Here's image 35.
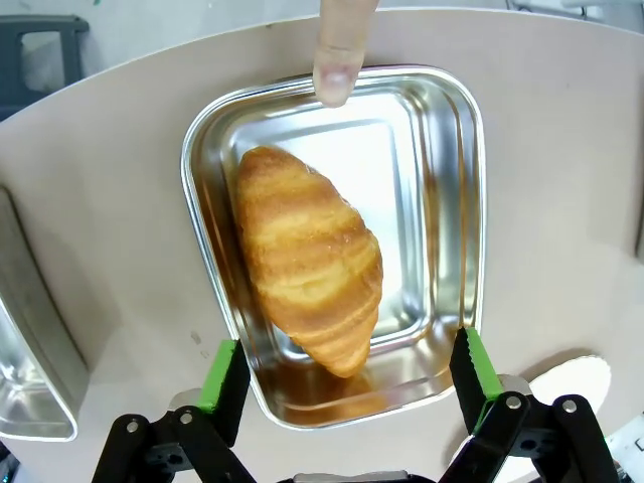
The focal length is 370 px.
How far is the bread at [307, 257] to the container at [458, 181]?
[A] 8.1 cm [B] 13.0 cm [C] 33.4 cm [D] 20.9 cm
[A] 8.1 cm
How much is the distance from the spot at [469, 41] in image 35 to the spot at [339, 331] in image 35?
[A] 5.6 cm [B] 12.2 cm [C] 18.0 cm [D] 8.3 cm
[C] 18.0 cm
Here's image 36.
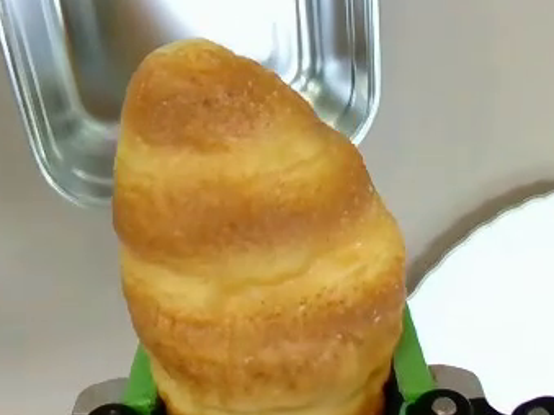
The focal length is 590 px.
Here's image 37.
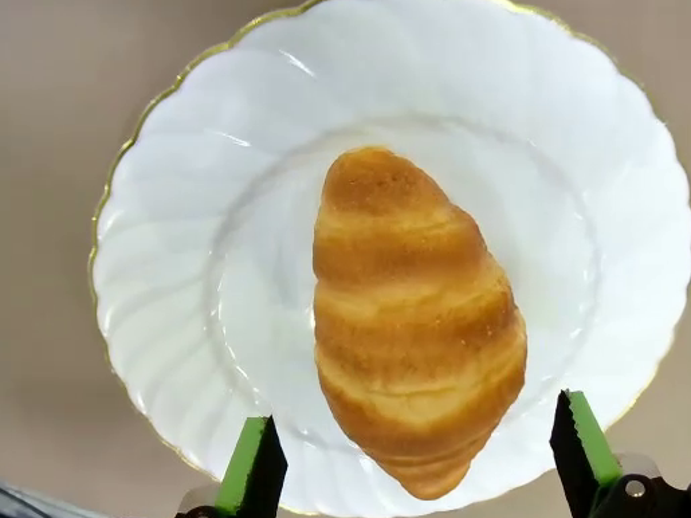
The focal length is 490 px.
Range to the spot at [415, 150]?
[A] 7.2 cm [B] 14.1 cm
[B] 14.1 cm
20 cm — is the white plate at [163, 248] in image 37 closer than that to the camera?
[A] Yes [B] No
[A] Yes
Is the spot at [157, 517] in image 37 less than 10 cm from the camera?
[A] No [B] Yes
[A] No
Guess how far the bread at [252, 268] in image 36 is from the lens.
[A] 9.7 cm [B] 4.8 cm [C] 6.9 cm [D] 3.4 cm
[A] 9.7 cm
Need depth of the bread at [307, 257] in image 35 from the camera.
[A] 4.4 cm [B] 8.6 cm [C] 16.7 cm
[C] 16.7 cm
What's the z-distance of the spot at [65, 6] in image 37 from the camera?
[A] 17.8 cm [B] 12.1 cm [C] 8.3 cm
[B] 12.1 cm
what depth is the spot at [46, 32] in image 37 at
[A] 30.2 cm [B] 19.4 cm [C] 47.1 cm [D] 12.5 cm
[D] 12.5 cm
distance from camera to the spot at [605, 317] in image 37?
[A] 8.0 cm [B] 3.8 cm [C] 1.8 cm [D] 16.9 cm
[D] 16.9 cm
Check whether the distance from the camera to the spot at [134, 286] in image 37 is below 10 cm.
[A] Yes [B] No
[B] No
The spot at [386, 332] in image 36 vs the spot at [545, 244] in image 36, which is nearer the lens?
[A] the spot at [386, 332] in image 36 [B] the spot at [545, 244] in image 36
[A] the spot at [386, 332] in image 36
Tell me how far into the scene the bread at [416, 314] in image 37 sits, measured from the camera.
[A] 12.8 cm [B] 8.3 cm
[A] 12.8 cm
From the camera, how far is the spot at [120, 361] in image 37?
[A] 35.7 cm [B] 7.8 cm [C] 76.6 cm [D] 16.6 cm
[D] 16.6 cm
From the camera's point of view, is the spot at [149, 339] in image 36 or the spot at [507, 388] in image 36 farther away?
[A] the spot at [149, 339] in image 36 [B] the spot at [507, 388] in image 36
[B] the spot at [507, 388] in image 36
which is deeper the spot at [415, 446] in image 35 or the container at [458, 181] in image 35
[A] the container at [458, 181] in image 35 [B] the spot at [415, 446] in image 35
[B] the spot at [415, 446] in image 35
